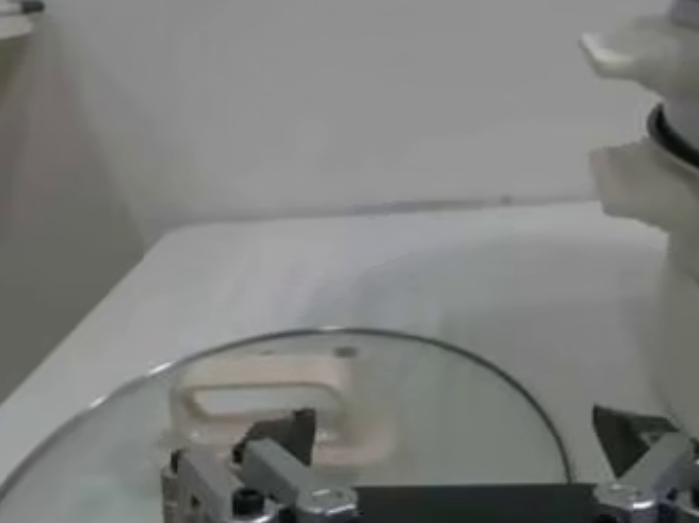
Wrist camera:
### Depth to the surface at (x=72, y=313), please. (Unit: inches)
31.4 in

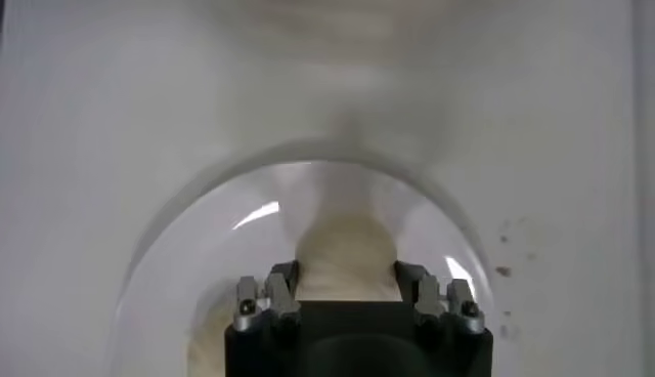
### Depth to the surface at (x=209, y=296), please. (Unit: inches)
10.9 in

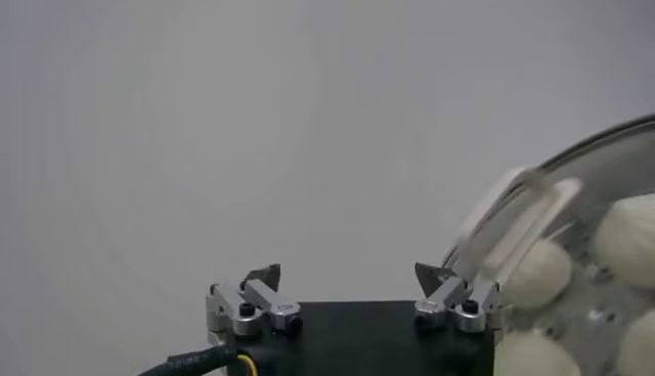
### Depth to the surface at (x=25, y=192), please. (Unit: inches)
22.6 in

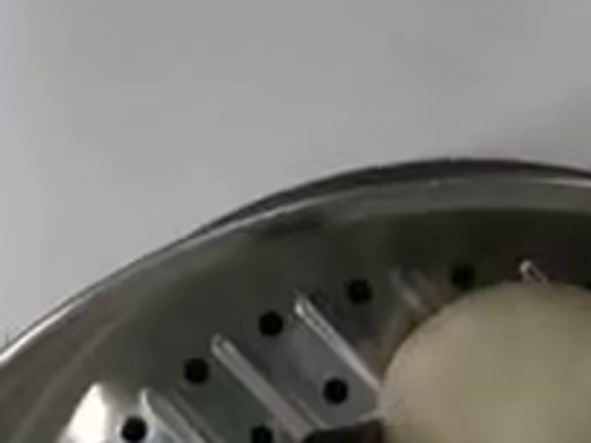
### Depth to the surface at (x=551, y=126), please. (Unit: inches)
15.6 in

